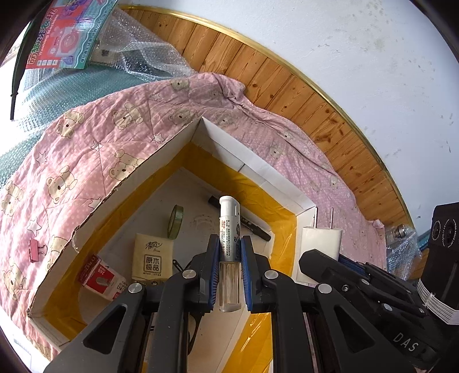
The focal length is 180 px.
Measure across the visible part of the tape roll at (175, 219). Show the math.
Physical size ≈ 4.8 cm
Edge pixels: (170, 239), (179, 205)
Size in the image = √((179 - 170)² + (239 - 205)²) = 35 px
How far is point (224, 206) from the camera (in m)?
0.137
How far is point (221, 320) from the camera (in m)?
0.215
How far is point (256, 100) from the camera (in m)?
0.539
